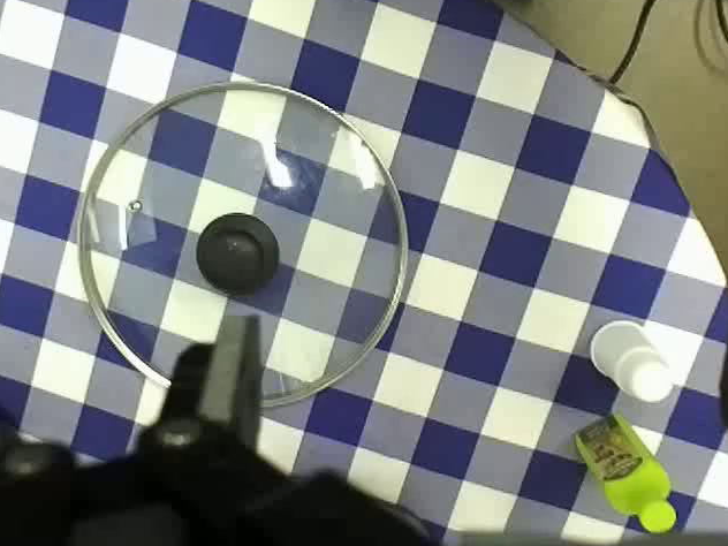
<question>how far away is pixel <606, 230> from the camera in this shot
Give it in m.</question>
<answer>approximately 0.632 m</answer>
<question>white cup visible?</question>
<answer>yes</answer>
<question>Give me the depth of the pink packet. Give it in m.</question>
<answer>pink packet not visible</answer>
